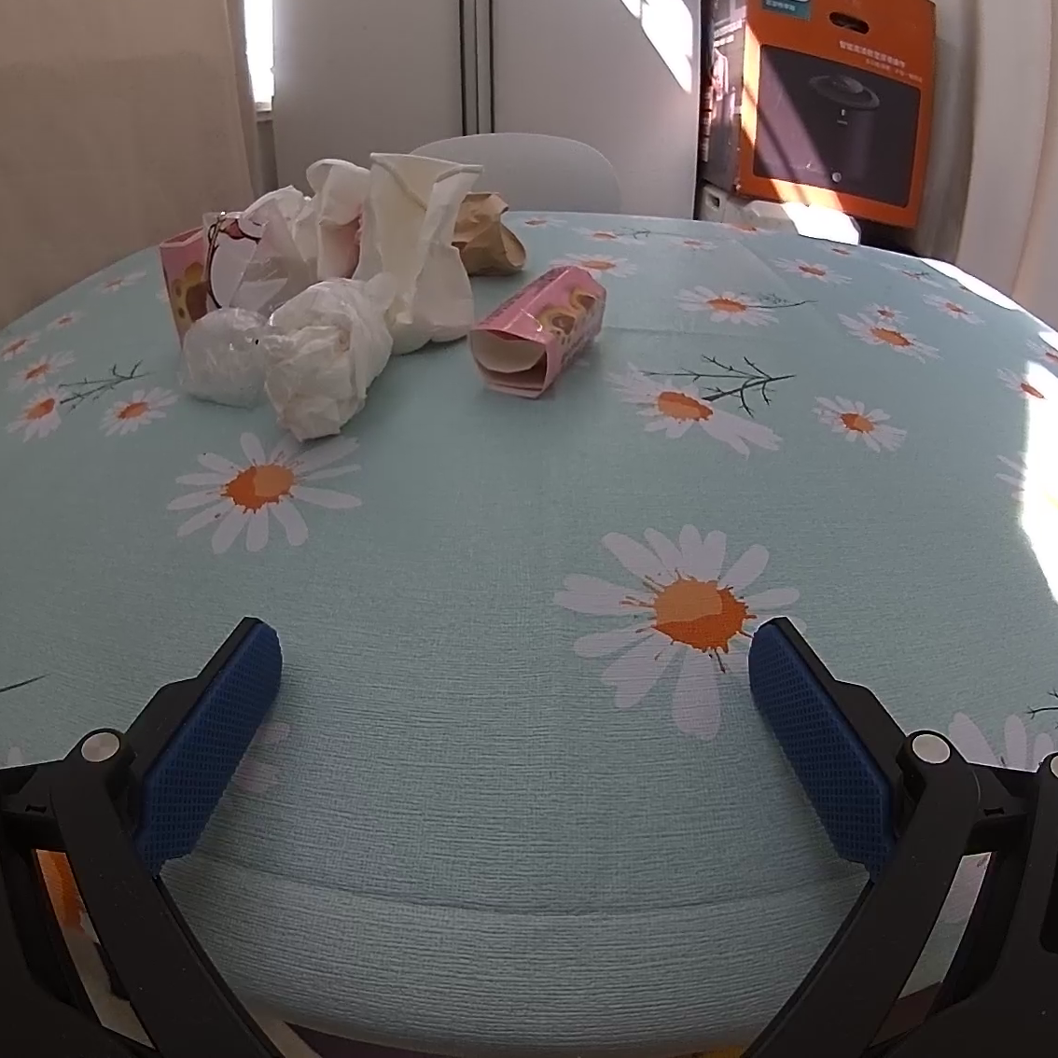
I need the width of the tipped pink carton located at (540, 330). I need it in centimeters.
3.5

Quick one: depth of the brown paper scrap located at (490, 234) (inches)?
12.3

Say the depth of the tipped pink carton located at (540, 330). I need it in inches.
7.9

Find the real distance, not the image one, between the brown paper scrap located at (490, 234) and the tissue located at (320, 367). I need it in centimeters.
18.0

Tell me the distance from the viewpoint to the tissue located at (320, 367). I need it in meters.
0.173

